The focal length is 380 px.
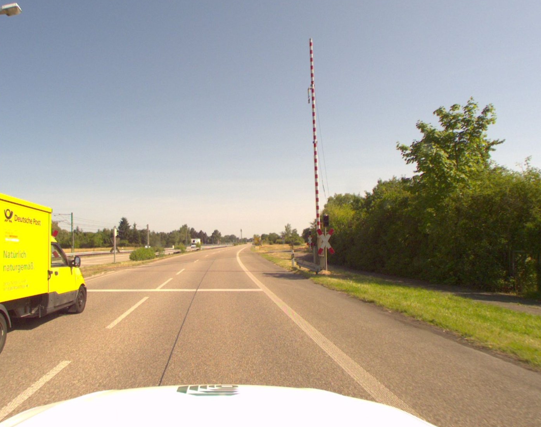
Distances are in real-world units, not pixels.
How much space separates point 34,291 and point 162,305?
3.76 metres

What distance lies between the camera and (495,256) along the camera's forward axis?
14956 millimetres

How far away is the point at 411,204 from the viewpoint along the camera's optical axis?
2010cm

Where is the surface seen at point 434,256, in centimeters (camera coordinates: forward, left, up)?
(1881, -725, -200)

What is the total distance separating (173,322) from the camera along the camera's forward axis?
704 cm

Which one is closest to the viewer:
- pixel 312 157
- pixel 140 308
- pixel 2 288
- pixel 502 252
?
pixel 2 288

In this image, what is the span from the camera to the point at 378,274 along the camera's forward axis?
2152 centimetres

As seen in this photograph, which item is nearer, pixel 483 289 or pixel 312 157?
pixel 483 289

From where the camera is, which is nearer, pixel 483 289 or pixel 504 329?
pixel 504 329

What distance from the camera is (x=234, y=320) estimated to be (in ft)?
23.9

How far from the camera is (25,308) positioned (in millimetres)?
5296

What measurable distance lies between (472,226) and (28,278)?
15.9 metres

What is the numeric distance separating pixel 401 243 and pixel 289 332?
1635cm

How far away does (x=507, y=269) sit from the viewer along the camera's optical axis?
1495 centimetres

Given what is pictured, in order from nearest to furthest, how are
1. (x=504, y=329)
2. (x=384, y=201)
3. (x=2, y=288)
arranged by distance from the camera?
1. (x=2, y=288)
2. (x=504, y=329)
3. (x=384, y=201)

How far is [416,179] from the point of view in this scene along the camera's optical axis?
21.4m

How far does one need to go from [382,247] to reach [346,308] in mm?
15023

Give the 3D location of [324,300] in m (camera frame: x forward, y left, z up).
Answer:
(10.26, -1.35, -2.29)

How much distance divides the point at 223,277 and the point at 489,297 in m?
9.57

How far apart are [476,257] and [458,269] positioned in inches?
31.1

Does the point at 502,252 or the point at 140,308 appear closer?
the point at 140,308

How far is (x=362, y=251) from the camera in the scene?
2669cm

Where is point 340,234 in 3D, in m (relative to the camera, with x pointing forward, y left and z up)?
(30.50, -5.12, -1.65)
